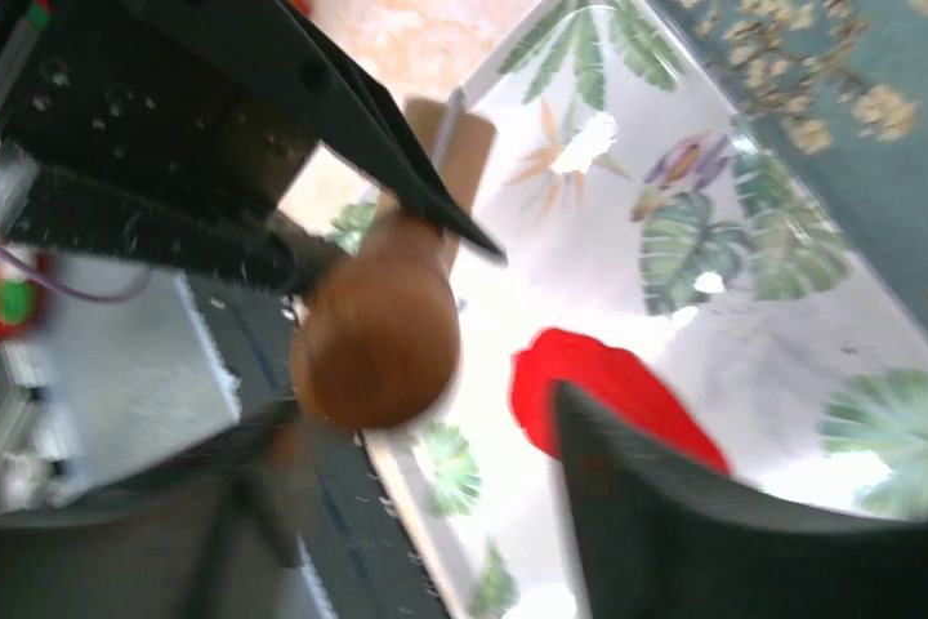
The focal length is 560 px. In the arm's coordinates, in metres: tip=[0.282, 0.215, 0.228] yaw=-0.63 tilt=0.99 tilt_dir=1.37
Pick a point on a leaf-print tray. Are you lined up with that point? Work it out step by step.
Leaf-print tray: pixel (686, 263)
Going straight down, the gripper lands at: (629, 348)
Offset right in the picture ≈ 0.031 m
Offset up in the picture ≈ 0.049 m
Picture right, in the arm's axes = (cos(yaw), sin(yaw)) = (cos(-0.63), sin(-0.63)) = (0.808, -0.589)
Picture up, in the arm's axes = (-sin(yaw), cos(yaw)) = (0.589, 0.808)
Move = offset right × picture right + offset up × picture up = 0.031 × (0.808, -0.589) + 0.049 × (0.589, 0.808) = (0.054, 0.021) m
Goal = tip + move = (0.282, 0.215) + (0.054, 0.021) = (0.336, 0.236) m
Distance to move = √(0.054² + 0.021²) = 0.058 m
Lined up (within 0.02 m)? 0.058 ≥ 0.02, so no
